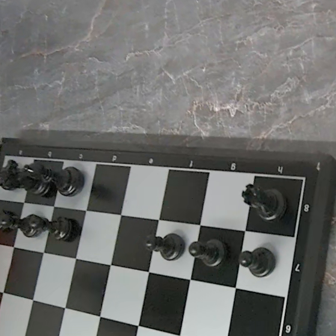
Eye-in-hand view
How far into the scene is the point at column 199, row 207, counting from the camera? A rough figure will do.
~26cm
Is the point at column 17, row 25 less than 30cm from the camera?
no
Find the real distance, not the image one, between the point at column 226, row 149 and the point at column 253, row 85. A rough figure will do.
~5cm
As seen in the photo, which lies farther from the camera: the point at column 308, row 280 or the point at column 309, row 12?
the point at column 309, row 12
